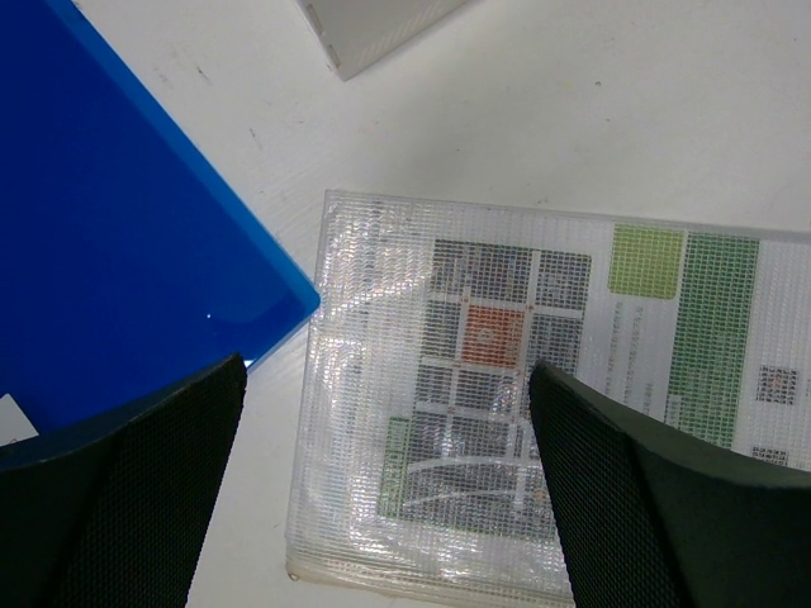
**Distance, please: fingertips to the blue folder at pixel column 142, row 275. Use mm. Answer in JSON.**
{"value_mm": 236}

